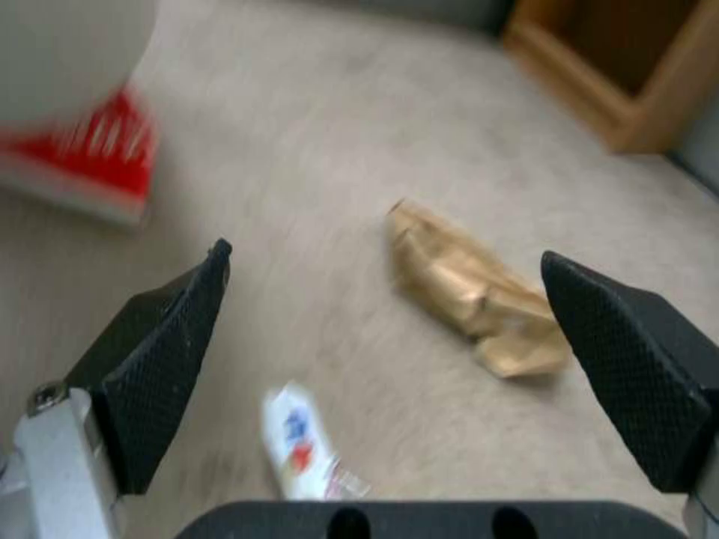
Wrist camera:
- Ranking point x=588, y=39 and point x=645, y=439 by distance from the camera, which comes out farther?
- point x=588, y=39
- depth from camera for point x=638, y=385
(Unit: inches)
- 3.3 inches
- Range to point x=654, y=433, in inches?
- 3.1 inches
- What's the distance from my viewpoint to point x=622, y=376, in inches?
- 3.5 inches
- What's the camera's distance to point x=604, y=341, in inches?
- 3.7 inches
- Let me know the depth of point x=681, y=433. (Unit: inches)
- 2.9 inches
- I need the actual distance from point x=604, y=341 to point x=645, y=439, not the on-screen one. (Unit: inches)
- 0.8 inches
